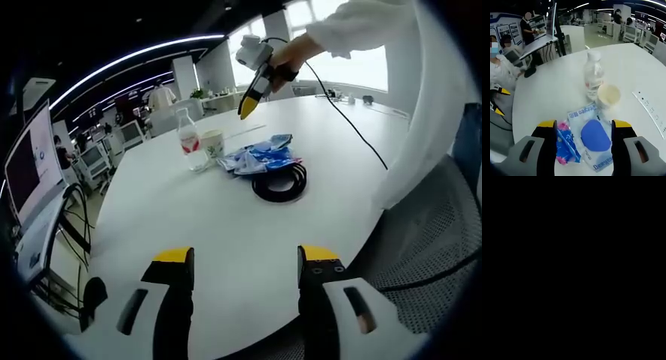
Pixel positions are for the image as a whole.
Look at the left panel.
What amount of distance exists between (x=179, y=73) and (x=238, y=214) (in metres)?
6.227

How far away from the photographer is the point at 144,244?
0.777ft

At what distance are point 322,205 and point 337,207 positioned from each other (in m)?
0.029

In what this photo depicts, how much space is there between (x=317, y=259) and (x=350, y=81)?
274.6cm

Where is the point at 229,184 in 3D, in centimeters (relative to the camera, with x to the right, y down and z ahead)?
(-3.7, 1.5, 35.4)

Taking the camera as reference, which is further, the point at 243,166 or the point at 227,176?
the point at 227,176

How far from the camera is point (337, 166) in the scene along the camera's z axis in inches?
13.53

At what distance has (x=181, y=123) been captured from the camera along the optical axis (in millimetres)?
353

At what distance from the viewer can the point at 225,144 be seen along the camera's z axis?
0.568 m

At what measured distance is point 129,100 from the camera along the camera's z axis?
238.1cm

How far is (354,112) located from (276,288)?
1.059 meters

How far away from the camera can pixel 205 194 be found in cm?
33.9

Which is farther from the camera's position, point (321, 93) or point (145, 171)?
point (321, 93)

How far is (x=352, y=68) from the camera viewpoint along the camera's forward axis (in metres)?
1.561

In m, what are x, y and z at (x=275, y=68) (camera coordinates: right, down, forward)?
(0.064, -0.241, 0.280)

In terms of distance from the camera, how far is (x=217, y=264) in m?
0.197

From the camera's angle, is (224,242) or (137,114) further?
(137,114)

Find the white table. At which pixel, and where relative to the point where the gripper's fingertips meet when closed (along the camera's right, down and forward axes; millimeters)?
(203, 218), offset (-75, 23, 156)
